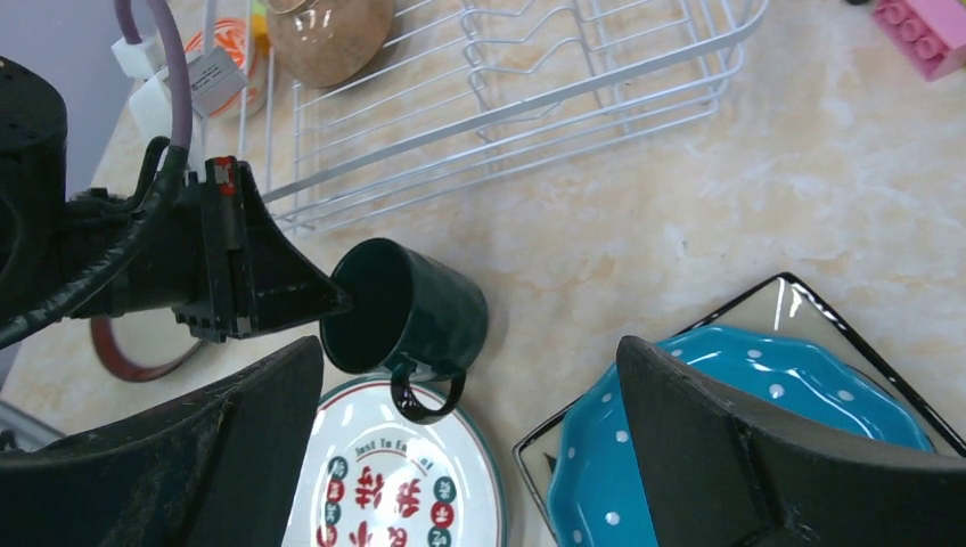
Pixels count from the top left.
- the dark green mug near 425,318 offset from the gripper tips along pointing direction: 9.7 centimeters
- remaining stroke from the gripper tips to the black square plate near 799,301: 9.5 centimeters
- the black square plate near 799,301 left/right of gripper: right
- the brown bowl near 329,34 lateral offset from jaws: 13.1 centimeters to the left
